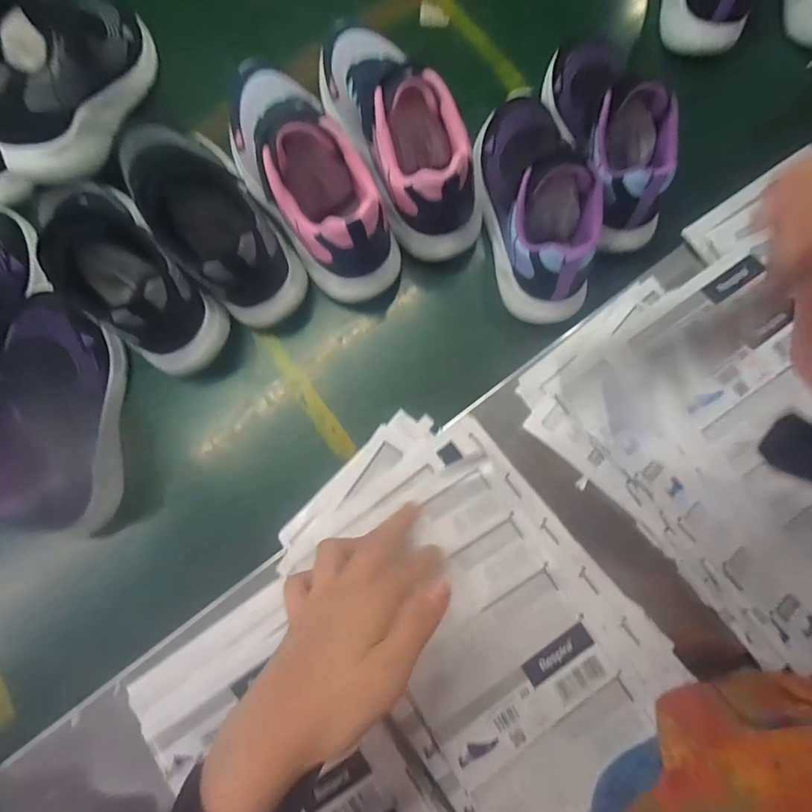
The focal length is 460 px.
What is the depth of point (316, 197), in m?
0.348
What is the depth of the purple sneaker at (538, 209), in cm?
38.7
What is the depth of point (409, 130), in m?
0.354
